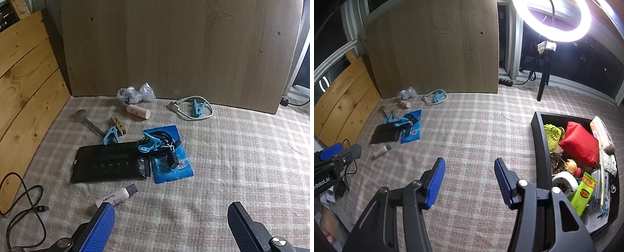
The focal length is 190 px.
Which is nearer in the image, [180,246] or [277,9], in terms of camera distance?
[180,246]

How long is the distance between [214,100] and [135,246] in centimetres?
33.6

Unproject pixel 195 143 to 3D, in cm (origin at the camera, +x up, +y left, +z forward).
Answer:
(-3.3, -7.6, 33.9)

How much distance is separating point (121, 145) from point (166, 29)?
24.0cm

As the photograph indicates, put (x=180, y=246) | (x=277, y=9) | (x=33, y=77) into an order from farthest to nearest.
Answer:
(x=33, y=77), (x=277, y=9), (x=180, y=246)

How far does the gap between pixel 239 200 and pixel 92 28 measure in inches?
17.23

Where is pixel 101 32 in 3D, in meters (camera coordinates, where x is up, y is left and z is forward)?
(0.203, 0.118, 0.350)

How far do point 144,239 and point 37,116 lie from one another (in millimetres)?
334

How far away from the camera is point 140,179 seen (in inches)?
11.55

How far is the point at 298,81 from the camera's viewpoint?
43.5 cm

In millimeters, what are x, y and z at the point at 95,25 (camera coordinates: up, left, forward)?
(218, 129, 342)

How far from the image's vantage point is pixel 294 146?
12.67 inches

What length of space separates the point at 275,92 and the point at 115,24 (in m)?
0.381

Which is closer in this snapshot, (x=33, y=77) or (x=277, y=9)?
(x=277, y=9)

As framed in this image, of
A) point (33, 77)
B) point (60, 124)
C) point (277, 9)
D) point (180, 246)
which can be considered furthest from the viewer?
point (60, 124)

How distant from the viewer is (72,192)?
28.0cm

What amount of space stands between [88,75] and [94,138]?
161 mm

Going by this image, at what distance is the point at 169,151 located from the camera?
0.994 ft

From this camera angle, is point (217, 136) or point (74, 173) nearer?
point (74, 173)

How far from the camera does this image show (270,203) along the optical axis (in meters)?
0.244

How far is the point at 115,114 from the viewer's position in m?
0.402

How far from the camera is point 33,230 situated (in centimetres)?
23.0

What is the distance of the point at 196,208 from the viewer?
0.831 feet
